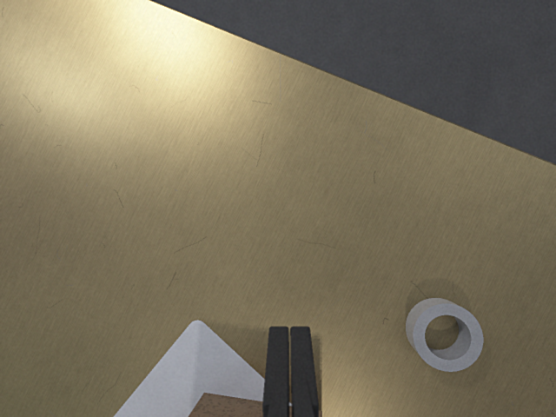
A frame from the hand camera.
Query: Is the camera closer to the point at (25,207) than to the point at (533,198)?
A: Yes
B: No
Result: B
Query: dist the point at (42,120) to the point at (325,95)?
A: 399 mm
B: 268 mm
Result: B
Query: The point at (325,95) or the point at (400,22), farther from camera?
A: the point at (400,22)
B: the point at (325,95)
Result: A
Query: Estimate the depth separation of the point at (42,120) relative to the point at (487,206).
A: 50 mm
B: 99 mm
Result: A
